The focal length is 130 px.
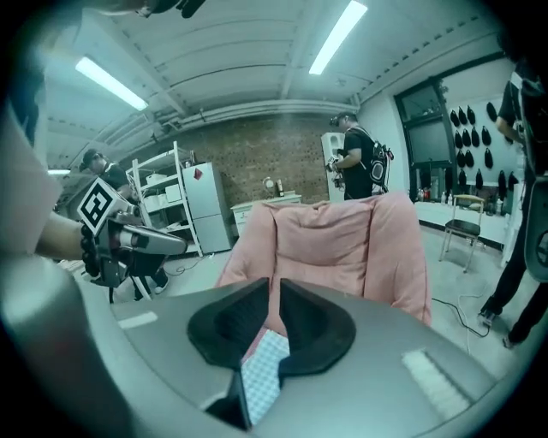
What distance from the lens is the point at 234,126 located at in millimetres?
2292

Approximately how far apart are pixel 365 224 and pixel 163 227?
3119mm

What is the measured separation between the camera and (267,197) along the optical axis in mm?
2671

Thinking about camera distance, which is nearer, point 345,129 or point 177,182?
point 345,129

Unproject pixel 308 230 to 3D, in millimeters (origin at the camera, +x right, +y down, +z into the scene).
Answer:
(114, 61, 466)

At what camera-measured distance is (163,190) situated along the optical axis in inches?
79.20

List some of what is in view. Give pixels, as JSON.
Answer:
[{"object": "cloth", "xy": [260, 377]}]

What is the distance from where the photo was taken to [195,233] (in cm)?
196.7

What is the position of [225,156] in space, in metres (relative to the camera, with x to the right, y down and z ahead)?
(-1.069, -1.175, 2.394)

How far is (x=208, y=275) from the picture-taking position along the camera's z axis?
4.885ft

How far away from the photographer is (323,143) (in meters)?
2.545

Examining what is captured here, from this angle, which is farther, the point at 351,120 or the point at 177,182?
the point at 177,182

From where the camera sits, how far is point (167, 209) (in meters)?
2.151

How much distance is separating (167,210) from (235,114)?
2.347 m

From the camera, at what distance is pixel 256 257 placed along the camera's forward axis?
48.4cm

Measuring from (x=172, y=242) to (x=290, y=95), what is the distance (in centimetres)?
317.4

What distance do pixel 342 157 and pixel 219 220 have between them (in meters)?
1.944
